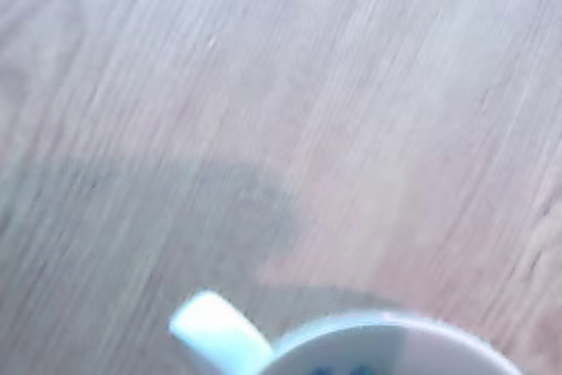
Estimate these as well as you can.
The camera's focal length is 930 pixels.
Let's figure out how wide the small white handle is. Answer in cm. Leave out the unit. 1.5
Guess how far the small white handle is from the lens. Answer in cm. Leave out the unit. 21.4
